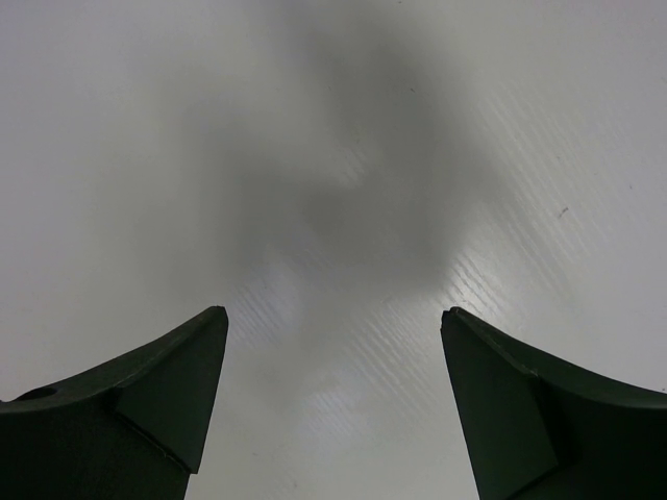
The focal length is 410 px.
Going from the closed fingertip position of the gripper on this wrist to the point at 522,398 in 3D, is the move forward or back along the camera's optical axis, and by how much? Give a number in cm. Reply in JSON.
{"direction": "back", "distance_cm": 6.4}

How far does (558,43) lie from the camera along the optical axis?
0.17 m

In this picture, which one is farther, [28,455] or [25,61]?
[25,61]

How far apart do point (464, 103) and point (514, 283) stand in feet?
0.29

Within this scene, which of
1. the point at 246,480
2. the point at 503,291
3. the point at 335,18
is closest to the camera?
the point at 335,18

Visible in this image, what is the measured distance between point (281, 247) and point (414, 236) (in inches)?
2.61

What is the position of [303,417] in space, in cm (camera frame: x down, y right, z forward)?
(9.2, -2.1, 23.2)

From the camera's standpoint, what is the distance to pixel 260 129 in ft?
0.64

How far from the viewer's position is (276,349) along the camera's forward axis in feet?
0.73

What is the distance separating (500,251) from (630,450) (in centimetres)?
15.1

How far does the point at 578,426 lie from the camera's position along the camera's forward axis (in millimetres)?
65

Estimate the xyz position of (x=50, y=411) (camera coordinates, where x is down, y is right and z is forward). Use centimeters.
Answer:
(2.2, -4.1, 5.7)

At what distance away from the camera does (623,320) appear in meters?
0.20

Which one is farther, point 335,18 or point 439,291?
point 439,291

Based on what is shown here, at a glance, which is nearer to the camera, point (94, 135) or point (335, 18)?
point (335, 18)

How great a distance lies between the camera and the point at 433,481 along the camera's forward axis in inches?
9.23

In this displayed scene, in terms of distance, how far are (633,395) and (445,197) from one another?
5.38 inches

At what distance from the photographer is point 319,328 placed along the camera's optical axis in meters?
0.22

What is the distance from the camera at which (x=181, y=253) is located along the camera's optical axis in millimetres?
215

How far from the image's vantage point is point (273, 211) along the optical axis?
0.20 m

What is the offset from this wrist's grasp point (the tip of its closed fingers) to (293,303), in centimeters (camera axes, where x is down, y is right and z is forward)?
(0.4, -2.2, 6.7)

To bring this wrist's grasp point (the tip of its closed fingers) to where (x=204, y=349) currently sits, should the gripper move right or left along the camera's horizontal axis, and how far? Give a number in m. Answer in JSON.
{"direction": "left", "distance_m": 0.038}

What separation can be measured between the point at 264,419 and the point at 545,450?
0.19 meters

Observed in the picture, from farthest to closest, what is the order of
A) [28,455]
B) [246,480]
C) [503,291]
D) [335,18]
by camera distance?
[246,480] → [503,291] → [335,18] → [28,455]

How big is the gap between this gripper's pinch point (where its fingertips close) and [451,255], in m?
0.08

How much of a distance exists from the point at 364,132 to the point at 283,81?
1.73 inches

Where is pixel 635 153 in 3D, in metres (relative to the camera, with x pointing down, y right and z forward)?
(-0.045, 0.132, 0.181)
